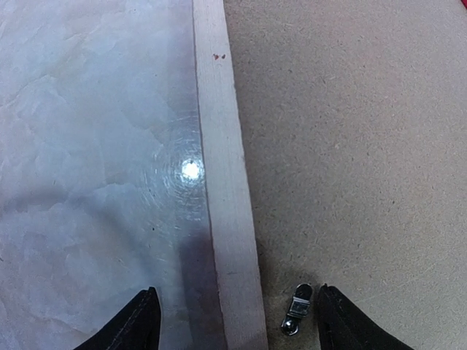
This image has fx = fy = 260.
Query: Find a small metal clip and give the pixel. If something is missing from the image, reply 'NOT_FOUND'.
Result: column 298, row 309
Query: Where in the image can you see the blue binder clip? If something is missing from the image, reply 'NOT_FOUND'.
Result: NOT_FOUND
